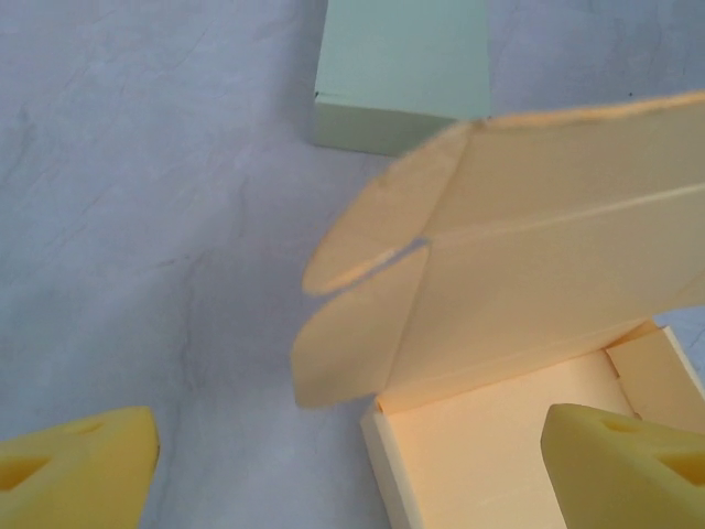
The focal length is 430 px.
Q: Find the distance between pixel <531, 58> and the camera.
A: Roughly 33.3 centimetres
Q: Camera distance of pixel <57, 117>?
A: Roughly 26.3 centimetres
Q: How far does the camera sit from pixel <60, 378>?
A: Roughly 20.6 centimetres
Q: Not the pixel distance, the real one: how far is pixel <549, 501> from pixel <394, 301>?
A: Roughly 16.6 centimetres
Q: Is pixel <60, 136> in front of pixel <549, 501>, as seen from the camera? True or false?
A: False
